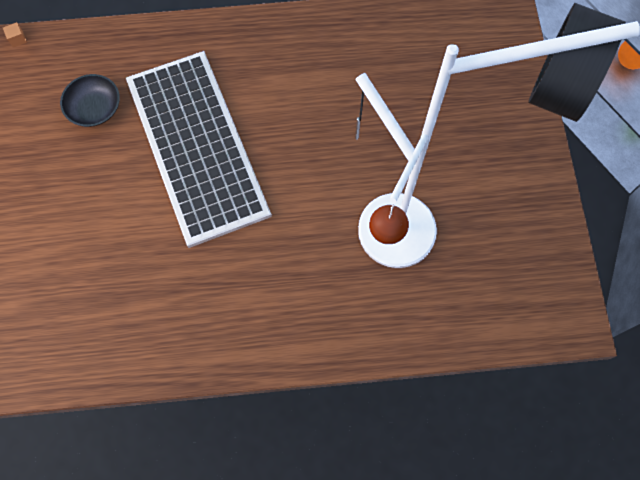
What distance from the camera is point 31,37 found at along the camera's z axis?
45.64 inches

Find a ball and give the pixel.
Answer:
(388, 225)

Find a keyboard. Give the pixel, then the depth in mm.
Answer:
(197, 149), 1079 mm

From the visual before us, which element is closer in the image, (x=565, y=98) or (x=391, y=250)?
(x=565, y=98)

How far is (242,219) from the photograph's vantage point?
1.043m

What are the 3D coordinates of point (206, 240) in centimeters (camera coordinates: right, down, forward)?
(-16.6, 0.1, 104.1)

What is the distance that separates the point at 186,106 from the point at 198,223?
0.634 feet

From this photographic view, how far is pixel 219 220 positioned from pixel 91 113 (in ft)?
0.912

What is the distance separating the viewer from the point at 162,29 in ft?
3.820

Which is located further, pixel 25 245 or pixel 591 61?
pixel 25 245

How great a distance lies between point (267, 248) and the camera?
1.043 m

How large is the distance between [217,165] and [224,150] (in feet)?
0.087

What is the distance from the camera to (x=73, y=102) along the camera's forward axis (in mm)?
1112

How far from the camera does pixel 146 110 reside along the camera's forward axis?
1.097 meters

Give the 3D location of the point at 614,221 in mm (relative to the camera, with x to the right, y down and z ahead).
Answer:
(823, -52, 1992)

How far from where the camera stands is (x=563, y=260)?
1.037 metres

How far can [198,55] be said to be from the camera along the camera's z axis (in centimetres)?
113.2

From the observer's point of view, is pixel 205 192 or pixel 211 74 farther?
pixel 211 74

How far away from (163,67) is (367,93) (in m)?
0.441
